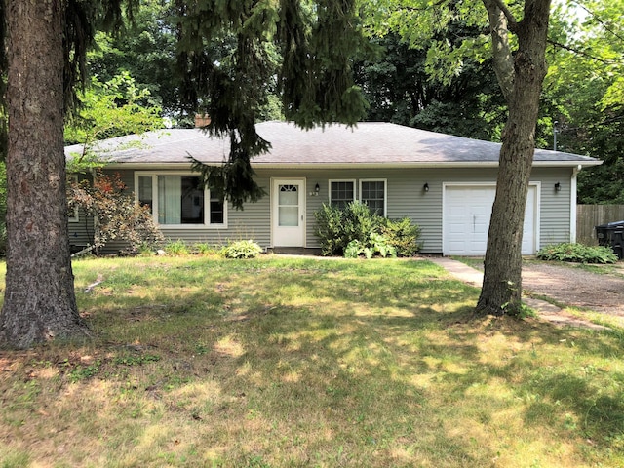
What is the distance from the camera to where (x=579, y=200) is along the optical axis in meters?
22.8

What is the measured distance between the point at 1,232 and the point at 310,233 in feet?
25.6

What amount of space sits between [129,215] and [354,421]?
9.79 meters

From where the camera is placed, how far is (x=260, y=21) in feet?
12.0

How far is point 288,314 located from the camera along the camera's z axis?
5387 mm

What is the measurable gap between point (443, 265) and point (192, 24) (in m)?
7.77

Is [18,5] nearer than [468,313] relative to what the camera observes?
Yes

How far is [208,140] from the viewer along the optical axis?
43.4ft

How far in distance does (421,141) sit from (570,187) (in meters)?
4.37

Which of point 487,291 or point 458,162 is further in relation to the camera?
point 458,162

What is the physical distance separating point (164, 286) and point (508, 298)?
17.6ft

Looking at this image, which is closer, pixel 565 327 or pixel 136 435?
pixel 136 435

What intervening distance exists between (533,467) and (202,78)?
18.6ft

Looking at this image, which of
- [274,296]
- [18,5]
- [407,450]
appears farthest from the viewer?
[274,296]

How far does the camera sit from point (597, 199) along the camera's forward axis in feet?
71.4

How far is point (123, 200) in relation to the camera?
10969 millimetres

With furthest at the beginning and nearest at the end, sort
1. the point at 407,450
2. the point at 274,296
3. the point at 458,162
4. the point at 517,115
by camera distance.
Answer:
the point at 458,162
the point at 274,296
the point at 517,115
the point at 407,450

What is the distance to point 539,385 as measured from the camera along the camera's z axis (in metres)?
3.26

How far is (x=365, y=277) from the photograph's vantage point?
812cm

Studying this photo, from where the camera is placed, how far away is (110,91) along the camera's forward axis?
11.3 m

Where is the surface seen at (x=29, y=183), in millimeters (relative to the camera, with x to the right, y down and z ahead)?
(-2463, -438, 3604)

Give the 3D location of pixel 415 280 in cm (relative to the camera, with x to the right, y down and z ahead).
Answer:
(194, 87, 773)

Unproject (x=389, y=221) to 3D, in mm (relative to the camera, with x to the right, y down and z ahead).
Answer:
(2201, -346, 11727)
